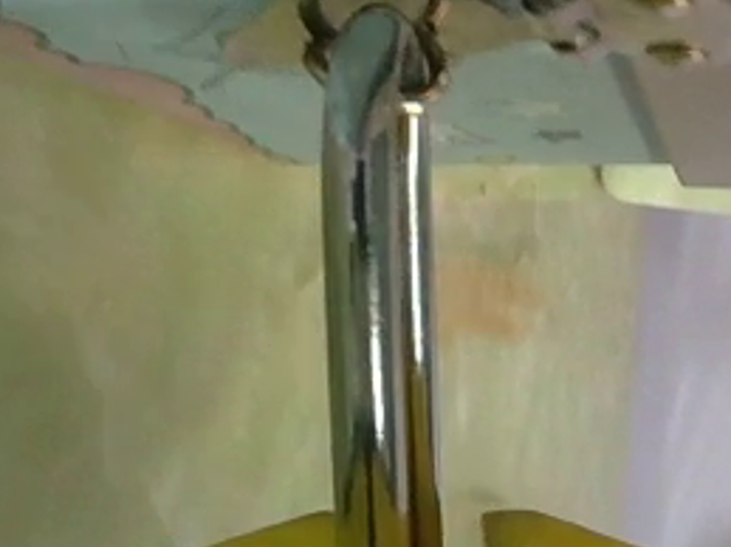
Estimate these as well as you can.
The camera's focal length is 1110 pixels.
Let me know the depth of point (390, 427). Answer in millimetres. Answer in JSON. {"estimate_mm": 81}
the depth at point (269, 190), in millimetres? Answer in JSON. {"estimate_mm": 173}
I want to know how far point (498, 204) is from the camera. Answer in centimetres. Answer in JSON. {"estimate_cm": 31.0}
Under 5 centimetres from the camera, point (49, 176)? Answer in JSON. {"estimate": false}
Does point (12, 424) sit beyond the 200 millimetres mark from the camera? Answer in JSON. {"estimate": false}
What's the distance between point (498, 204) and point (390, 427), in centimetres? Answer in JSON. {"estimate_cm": 23.4}
